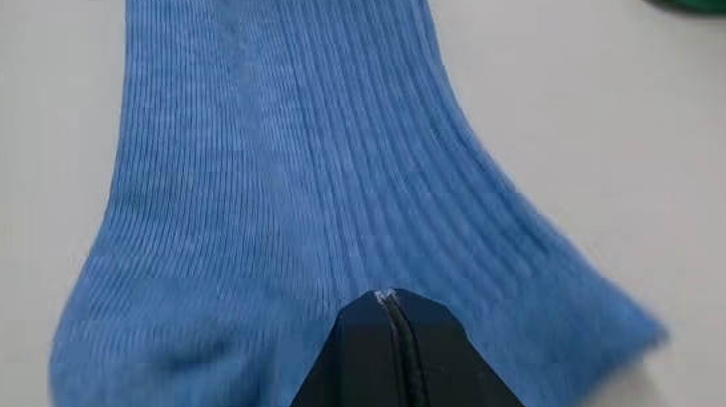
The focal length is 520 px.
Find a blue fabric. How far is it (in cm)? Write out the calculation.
Location: (305, 169)
Opposite edges: (51, 376), (459, 111)
Size in pixels = sqrt((459 - 51)^2 + (376 - 111)^2) = 487 px
Real size: about 10.0 cm
Depth = focal length * real size / size in pixels = 520 * 10.0 / 487 = 10.7 cm
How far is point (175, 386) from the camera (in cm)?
8.1
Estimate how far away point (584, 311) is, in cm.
9.4
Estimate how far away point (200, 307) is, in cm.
9.3
